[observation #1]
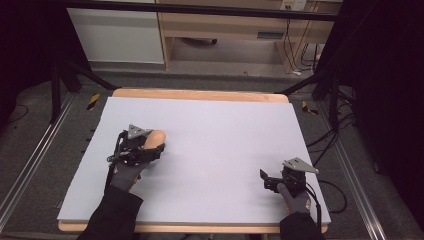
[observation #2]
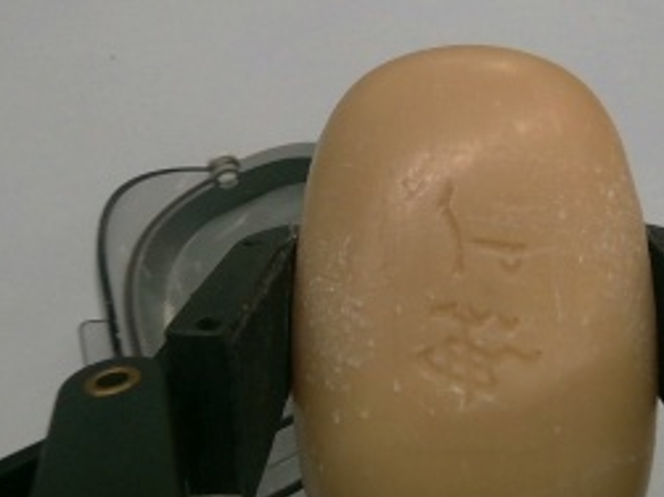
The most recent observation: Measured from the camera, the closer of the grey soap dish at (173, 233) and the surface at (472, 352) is the surface at (472, 352).
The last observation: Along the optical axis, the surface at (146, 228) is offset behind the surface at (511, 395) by 11.0 centimetres.
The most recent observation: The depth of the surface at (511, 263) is 7.5 centimetres.
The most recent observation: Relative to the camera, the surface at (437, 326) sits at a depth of 7.4 centimetres.
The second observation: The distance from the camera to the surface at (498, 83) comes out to 8.4 centimetres.
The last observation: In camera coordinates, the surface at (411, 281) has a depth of 7.6 centimetres.
